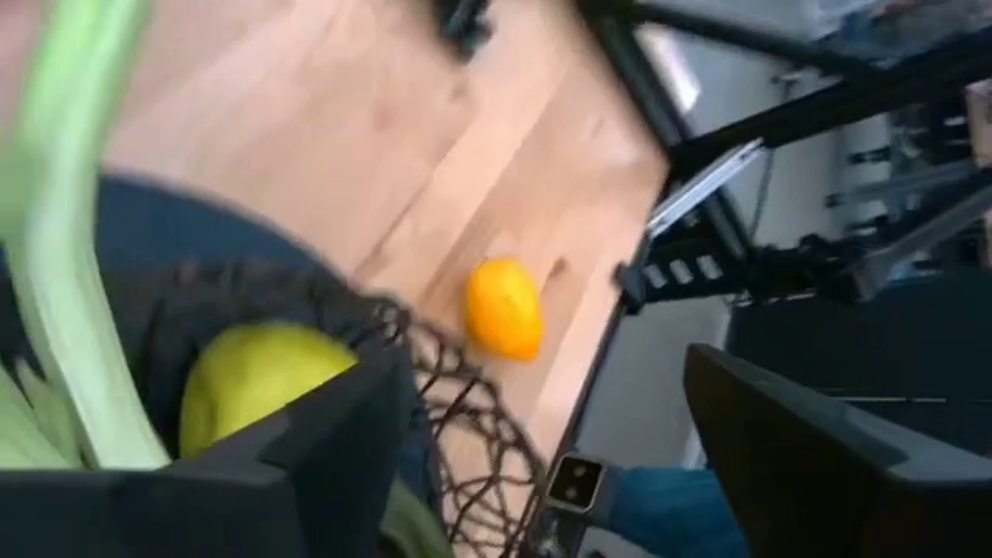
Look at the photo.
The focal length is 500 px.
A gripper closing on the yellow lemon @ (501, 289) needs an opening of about 5.3 centimetres.
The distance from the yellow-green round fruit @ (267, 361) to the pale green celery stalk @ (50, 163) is 9.8 centimetres.
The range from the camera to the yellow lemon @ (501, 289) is 35.2 centimetres.
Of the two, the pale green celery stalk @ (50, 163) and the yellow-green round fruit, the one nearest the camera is the pale green celery stalk.
